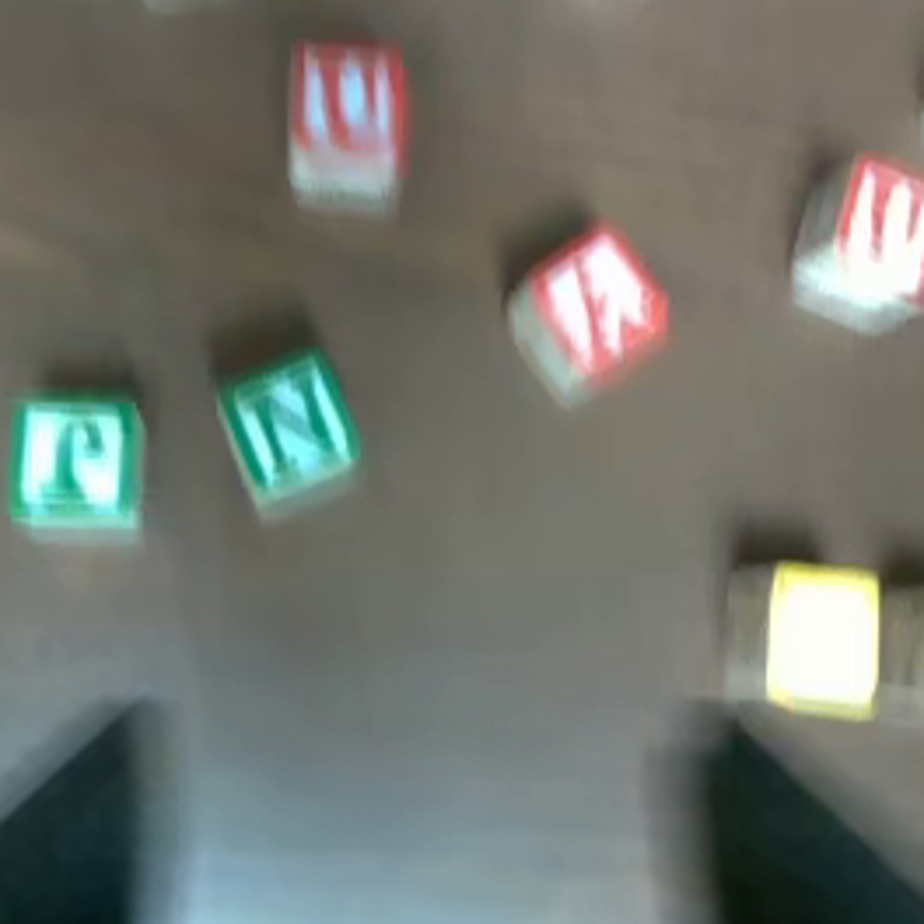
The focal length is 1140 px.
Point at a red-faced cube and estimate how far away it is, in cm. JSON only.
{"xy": [586, 302], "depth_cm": 30.9}
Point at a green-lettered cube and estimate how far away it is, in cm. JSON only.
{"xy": [78, 435], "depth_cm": 28.2}
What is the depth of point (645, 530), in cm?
32.9
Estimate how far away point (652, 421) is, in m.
0.337
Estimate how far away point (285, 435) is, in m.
0.290
